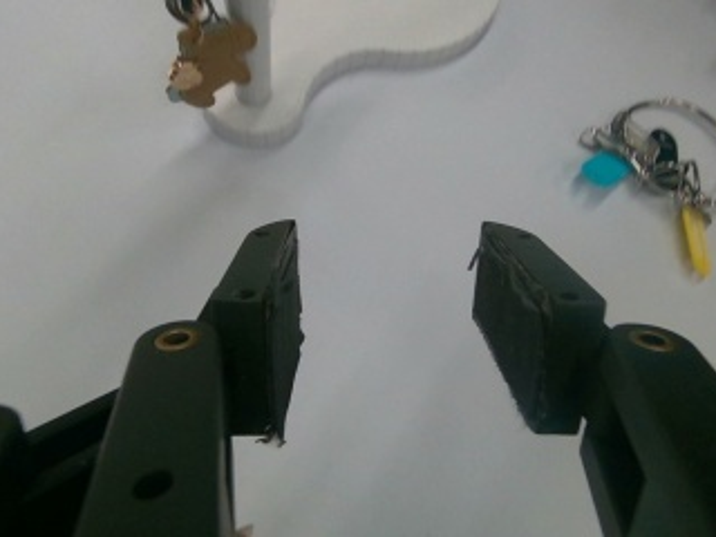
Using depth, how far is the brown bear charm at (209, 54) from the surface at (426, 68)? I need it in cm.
It comes to 15.0 centimetres.
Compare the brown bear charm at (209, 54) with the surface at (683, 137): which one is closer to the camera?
the brown bear charm at (209, 54)
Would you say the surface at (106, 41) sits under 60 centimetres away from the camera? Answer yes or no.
Yes.
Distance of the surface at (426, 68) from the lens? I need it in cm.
Depth: 31.3 centimetres.
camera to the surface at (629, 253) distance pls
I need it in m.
Close to 0.298 metres.
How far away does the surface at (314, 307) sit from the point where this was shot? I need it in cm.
Its depth is about 25.5 centimetres.
